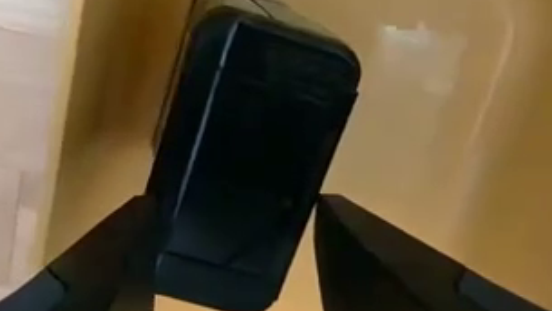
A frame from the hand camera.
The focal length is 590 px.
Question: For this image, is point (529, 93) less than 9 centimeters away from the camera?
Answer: no

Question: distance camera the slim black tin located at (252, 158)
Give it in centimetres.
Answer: 10.7 centimeters

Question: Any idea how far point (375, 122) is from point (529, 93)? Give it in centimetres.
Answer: 4.5 centimeters

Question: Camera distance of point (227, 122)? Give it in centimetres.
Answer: 10.4 centimeters

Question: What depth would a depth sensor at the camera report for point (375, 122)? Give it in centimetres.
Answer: 19.3 centimeters

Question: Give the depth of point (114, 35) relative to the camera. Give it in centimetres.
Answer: 13.5 centimeters

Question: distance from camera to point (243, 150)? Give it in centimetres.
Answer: 10.6 centimeters

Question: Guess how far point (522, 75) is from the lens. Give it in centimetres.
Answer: 19.1 centimeters

